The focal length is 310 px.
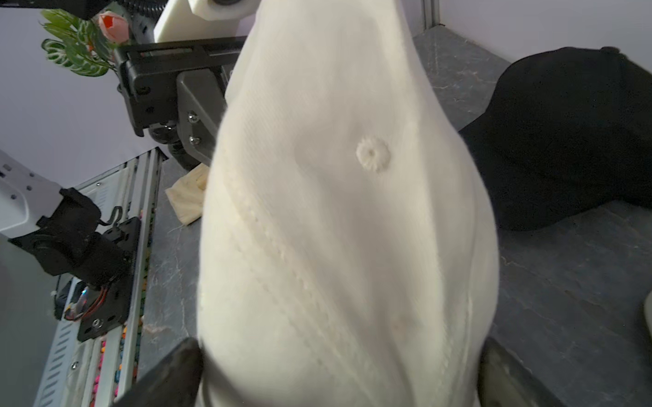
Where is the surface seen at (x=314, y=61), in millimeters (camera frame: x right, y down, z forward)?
(-3, -39, 89)

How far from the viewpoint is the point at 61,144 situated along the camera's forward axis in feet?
2.233

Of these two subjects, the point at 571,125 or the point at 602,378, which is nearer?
the point at 602,378

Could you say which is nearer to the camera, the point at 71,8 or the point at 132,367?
the point at 71,8

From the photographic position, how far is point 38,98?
0.616m

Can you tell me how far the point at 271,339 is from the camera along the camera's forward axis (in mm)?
81

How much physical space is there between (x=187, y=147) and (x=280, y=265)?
0.156 metres

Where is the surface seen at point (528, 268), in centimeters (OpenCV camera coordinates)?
(22.0, 6.5, 33.5)

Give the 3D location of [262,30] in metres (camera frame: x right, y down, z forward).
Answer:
(-0.020, -0.051, 0.095)

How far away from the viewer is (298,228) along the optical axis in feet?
0.267

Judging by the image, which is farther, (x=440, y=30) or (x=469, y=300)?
(x=440, y=30)

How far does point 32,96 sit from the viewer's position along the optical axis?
2.005 ft

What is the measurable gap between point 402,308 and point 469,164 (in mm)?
43

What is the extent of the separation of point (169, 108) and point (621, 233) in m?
0.442

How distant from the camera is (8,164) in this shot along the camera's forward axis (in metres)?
0.373

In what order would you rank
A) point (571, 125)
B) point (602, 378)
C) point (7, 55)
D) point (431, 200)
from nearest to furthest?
1. point (431, 200)
2. point (602, 378)
3. point (571, 125)
4. point (7, 55)

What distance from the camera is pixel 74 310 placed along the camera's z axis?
0.485m

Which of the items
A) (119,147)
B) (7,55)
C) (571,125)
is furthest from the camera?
(119,147)

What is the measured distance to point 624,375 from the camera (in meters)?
0.261

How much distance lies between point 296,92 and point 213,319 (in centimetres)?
6.3

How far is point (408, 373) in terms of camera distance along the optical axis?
80 millimetres

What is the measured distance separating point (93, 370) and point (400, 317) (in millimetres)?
508
